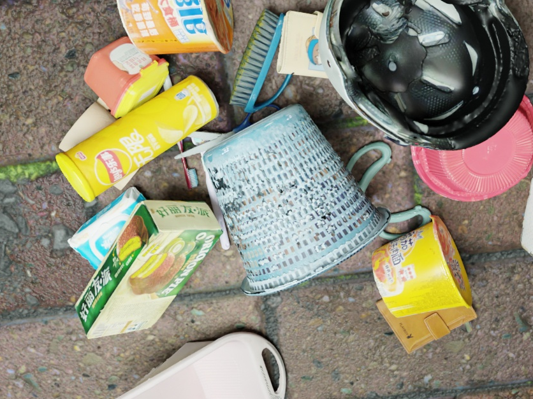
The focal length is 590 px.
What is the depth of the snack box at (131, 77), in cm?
79.1
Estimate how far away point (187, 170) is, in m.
0.85
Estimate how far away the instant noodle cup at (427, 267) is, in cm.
87.1
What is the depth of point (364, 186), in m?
0.88
